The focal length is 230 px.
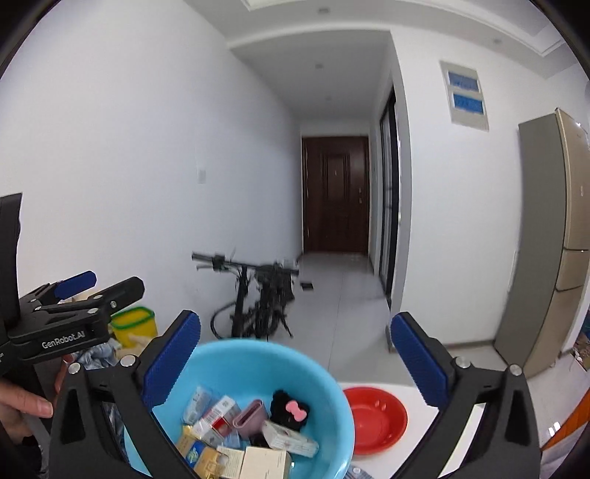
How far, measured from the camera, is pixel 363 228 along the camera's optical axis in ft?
13.104

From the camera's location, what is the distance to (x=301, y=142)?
387.7 centimetres

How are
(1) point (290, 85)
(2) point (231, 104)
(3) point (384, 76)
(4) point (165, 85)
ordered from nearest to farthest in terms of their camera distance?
(4) point (165, 85) < (2) point (231, 104) < (3) point (384, 76) < (1) point (290, 85)

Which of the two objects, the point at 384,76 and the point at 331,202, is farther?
the point at 331,202

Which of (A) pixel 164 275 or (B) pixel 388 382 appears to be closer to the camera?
(A) pixel 164 275

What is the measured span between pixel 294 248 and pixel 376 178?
1.718 m

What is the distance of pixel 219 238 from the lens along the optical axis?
1.536 meters

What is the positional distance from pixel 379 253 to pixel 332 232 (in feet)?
3.958

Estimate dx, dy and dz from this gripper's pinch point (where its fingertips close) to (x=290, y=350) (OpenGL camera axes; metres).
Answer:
(-0.006, -0.123, -0.196)

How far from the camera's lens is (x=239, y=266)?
3.249 feet

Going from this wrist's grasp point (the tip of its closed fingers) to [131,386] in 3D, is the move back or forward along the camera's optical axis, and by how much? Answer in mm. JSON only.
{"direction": "back", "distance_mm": 78}

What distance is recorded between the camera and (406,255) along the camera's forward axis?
1356mm

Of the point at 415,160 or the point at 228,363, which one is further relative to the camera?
the point at 415,160

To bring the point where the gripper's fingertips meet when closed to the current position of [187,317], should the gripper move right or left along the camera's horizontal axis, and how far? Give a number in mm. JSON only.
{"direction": "left", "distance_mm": 53}

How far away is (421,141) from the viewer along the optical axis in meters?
1.124

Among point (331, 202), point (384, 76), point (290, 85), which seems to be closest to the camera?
point (384, 76)

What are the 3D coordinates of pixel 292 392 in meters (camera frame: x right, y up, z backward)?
(-0.002, -0.232, -0.306)

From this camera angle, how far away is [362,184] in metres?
3.801

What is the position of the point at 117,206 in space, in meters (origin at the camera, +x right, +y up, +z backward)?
(-0.724, 0.166, -0.714)

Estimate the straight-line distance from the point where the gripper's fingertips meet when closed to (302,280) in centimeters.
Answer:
296.4

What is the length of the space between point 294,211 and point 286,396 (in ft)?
11.017

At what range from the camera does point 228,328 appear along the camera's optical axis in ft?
5.457

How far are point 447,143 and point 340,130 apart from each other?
294.3 cm

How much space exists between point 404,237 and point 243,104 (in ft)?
5.594

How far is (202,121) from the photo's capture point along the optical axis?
120.1 centimetres

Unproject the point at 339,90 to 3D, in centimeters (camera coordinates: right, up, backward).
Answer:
(57.3, 196.6, -231.3)

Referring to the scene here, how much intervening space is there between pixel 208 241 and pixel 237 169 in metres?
0.678
